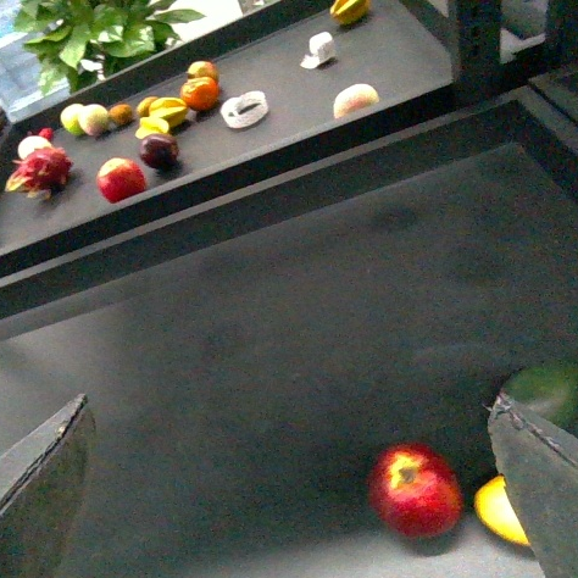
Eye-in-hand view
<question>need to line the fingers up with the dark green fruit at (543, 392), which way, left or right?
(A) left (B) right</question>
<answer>B</answer>
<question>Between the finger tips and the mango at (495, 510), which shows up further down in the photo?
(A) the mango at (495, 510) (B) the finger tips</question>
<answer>A</answer>
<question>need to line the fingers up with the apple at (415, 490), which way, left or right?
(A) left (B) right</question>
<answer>B</answer>
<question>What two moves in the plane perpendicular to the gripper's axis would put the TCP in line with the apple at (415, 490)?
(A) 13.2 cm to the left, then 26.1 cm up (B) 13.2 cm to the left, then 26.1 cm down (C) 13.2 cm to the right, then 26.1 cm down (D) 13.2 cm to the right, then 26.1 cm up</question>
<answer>C</answer>
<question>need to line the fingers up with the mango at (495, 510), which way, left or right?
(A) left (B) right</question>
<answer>B</answer>
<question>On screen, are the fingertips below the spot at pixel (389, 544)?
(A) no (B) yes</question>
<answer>A</answer>
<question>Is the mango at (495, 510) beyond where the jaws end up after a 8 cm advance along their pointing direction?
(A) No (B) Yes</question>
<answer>B</answer>
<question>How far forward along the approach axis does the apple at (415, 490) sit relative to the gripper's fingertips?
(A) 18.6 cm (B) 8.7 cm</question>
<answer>A</answer>
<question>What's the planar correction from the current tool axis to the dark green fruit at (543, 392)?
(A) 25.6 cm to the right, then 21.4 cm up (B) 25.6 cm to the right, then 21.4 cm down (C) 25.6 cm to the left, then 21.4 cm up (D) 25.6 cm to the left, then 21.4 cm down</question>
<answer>B</answer>
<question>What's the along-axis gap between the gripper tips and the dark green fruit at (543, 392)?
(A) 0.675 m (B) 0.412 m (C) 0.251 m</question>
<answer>C</answer>
